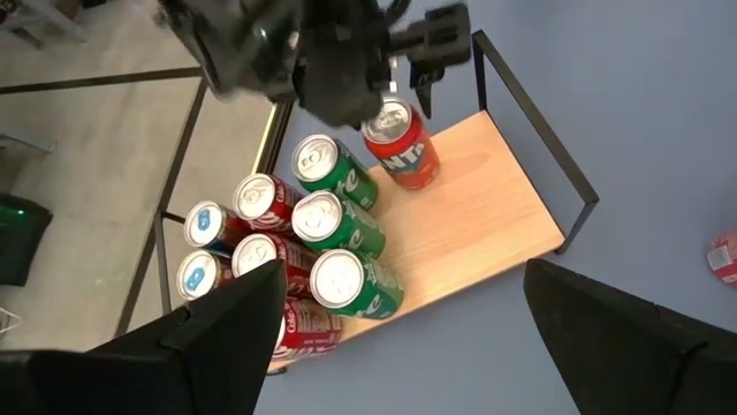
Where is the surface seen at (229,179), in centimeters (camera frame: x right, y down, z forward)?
(-67.2, -15.0, 176.2)

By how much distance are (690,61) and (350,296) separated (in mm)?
506

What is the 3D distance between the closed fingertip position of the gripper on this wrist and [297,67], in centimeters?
20.8

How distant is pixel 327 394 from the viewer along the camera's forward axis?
1.556ft

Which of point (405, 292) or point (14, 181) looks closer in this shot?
point (405, 292)

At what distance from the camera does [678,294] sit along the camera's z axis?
1.257 ft

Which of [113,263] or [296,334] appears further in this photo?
[113,263]

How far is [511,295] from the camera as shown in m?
0.438

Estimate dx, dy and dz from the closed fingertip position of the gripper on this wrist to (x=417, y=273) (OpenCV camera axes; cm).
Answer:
(4.4, 5.5, 33.0)

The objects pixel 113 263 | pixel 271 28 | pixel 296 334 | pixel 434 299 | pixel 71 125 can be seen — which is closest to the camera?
pixel 271 28

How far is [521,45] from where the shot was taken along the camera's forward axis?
0.548 m

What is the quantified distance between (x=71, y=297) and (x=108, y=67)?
1548mm

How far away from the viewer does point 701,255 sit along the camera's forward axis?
15.28 inches

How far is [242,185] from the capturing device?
1.371 ft

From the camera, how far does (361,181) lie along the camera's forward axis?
437mm

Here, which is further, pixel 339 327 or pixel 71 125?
pixel 71 125

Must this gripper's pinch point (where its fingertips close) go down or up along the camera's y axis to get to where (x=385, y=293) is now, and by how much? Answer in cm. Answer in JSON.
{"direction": "down", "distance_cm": 6.3}

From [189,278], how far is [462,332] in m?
0.312

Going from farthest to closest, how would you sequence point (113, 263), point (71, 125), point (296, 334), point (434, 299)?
point (71, 125) > point (113, 263) > point (434, 299) > point (296, 334)

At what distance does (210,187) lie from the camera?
1.795m

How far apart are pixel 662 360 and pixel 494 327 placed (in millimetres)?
398

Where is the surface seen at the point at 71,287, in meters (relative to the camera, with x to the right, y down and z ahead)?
(-1.604, 0.410, 1.973)

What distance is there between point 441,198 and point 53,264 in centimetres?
250.4

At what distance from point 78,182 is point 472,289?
2604 millimetres

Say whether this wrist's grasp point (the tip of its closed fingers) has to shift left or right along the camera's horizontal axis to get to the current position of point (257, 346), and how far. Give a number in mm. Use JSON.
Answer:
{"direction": "left", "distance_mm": 37}

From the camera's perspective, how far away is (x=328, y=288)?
0.341 metres

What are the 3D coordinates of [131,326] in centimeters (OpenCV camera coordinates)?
(-113.2, 54.6, 174.2)
